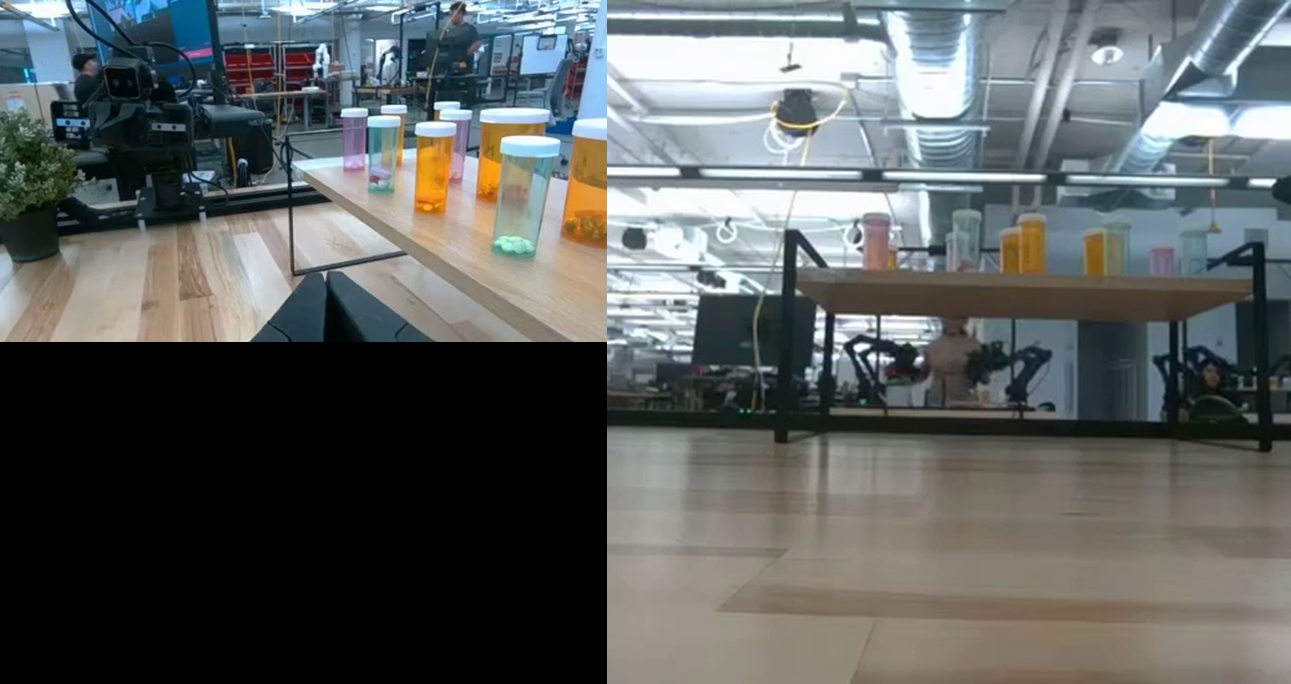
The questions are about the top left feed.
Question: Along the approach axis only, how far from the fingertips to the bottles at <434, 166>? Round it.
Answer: About 18 cm.

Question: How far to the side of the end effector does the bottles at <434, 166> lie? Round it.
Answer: Right 9 cm.

